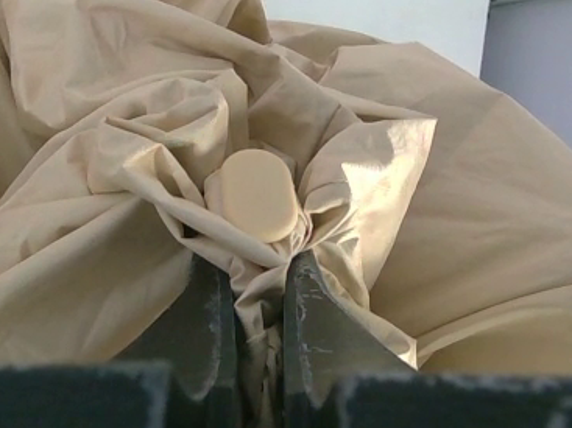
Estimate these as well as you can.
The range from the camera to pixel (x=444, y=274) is 7.6 inches.
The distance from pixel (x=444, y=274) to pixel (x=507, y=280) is 0.7 inches.
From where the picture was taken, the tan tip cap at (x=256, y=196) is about 4.9 inches away.
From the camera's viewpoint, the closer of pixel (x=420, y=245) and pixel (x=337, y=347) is pixel (x=337, y=347).
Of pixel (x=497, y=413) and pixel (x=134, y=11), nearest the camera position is pixel (x=497, y=413).
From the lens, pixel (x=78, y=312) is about 5.3 inches away.
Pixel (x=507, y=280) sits 7.4 inches from the camera.
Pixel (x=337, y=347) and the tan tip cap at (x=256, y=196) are 1.8 inches apart.
